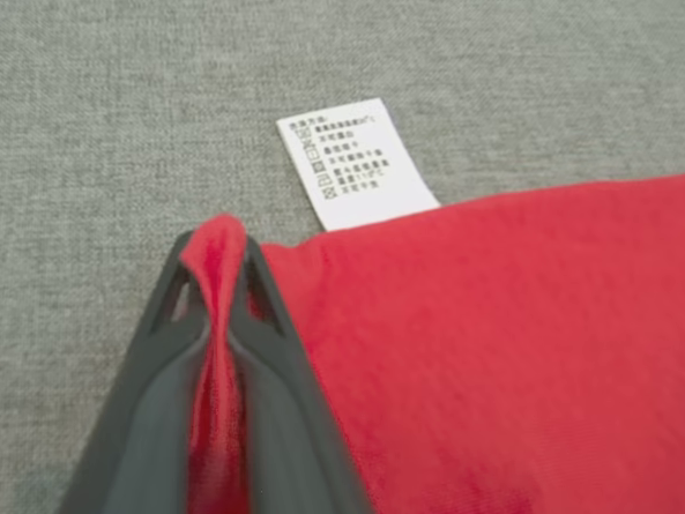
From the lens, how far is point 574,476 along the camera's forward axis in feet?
0.347

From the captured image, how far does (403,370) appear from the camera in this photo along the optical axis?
0.349 ft

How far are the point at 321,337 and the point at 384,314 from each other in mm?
13

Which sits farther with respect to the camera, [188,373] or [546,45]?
[546,45]

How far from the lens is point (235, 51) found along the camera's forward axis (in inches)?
5.11

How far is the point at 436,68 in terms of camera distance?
14.2cm

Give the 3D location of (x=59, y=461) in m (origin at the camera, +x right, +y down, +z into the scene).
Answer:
(-0.045, 0.034, 0.086)

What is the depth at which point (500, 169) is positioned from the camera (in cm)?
13.3

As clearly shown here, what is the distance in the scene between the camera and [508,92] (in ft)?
0.473

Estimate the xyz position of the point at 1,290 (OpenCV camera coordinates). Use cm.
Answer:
(-6.2, 0.7, 9.3)

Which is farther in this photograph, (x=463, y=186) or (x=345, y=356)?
(x=463, y=186)

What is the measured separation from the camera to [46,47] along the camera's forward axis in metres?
0.117

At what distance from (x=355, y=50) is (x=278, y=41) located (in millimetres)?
19

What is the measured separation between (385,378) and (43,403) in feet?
0.196

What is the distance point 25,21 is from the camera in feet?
0.390

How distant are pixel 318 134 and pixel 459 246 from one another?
0.122 feet

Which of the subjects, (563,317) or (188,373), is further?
(563,317)
